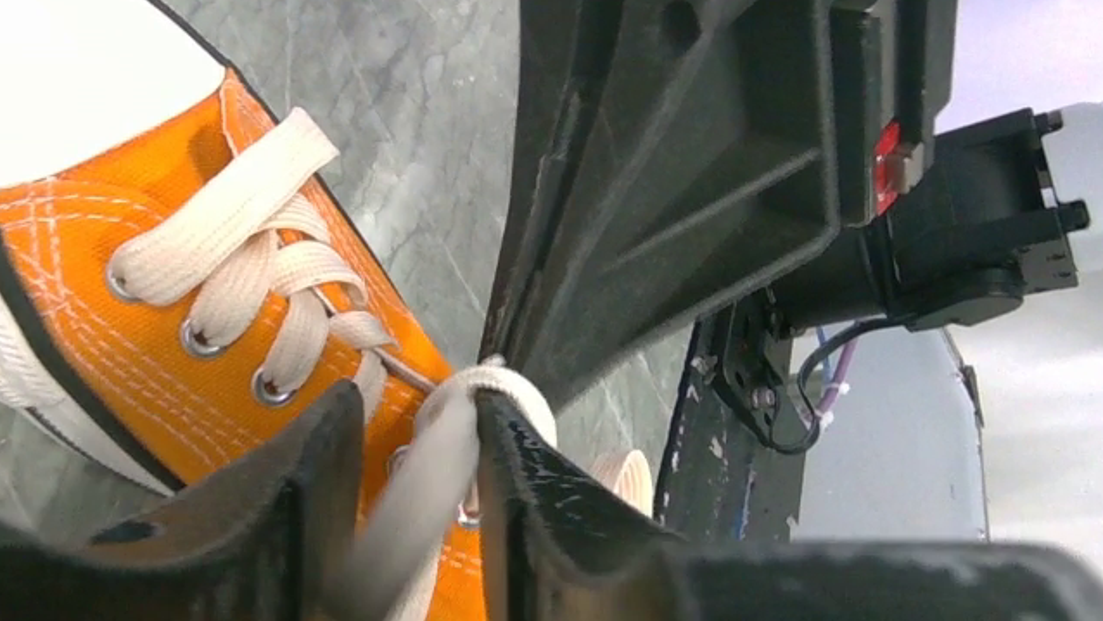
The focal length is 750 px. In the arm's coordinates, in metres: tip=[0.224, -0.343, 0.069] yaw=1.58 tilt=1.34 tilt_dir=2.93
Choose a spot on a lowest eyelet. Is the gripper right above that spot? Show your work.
Lowest eyelet: at (265, 393)
Spot straight below the gripper: (386, 406)
Error right in the picture ≈ -0.023 m
Error up in the picture ≈ 0.000 m
Picture right, in the arm's axes = (cos(yaw), sin(yaw)) = (cos(1.58), sin(1.58)) = (-0.009, 1.000)
Picture up, in the arm's axes = (-sin(yaw), cos(yaw)) = (-1.000, -0.009)
Move = error right × picture right + error up × picture up = -0.023 × (-0.009, 1.000) + 0.000 × (-1.000, -0.009) = (0.000, -0.023) m
New position = tip + move = (0.224, -0.343) + (0.000, -0.023) = (0.224, -0.366) m
Length of the move = √(0.000² + (-0.023)²) = 0.023 m
Lined up (within 0.02 m)? 0.023 ≥ 0.02, so no
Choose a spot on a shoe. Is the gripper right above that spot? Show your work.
Shoe: at (137, 267)
Spot straight below the gripper: (386, 406)
Error right in the picture ≈ -0.055 m
Error up in the picture ≈ 0.015 m
Picture right, in the arm's axes = (cos(yaw), sin(yaw)) = (cos(1.58), sin(1.58)) = (-0.009, 1.000)
Picture up, in the arm's axes = (-sin(yaw), cos(yaw)) = (-1.000, -0.009)
Move = error right × picture right + error up × picture up = -0.055 × (-0.009, 1.000) + 0.015 × (-1.000, -0.009) = (-0.015, -0.055) m
New position = tip + move = (0.224, -0.343) + (-0.015, -0.055) = (0.209, -0.398) m
Length of the move = √((-0.015)² + (-0.055)²) = 0.057 m
Lined up (within 0.02 m)? 0.057 ≥ 0.02, so no
